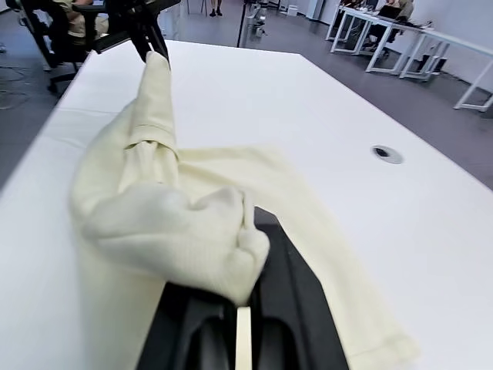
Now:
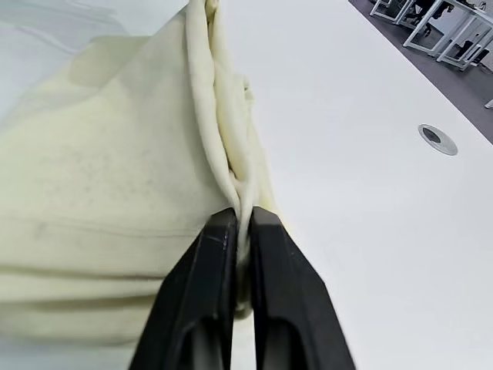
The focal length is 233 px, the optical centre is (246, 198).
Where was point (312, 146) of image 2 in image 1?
[293, 176]
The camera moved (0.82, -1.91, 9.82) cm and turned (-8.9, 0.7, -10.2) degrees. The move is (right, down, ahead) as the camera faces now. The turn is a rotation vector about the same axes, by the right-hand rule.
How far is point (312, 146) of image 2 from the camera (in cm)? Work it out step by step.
Match in image 1: (293, 176)
Lens distortion: small
Corrected for the turn = (293, 176) rotated by (8.9, -0.7, 10.2) degrees = (298, 148)
Disparity in x = 298 − 312 = -14 px
Pixels from centre = 298 − 246 = 52 px
Depth = (focal length × move right − pixels from centre × move ahead) ÷ disparity = (233 × 0.82 − 52 × 9.82) ÷ (-14) = (191.06 − 510.64) ÷ (-14) = -319.58 ÷ (-14) = 22.8 cm
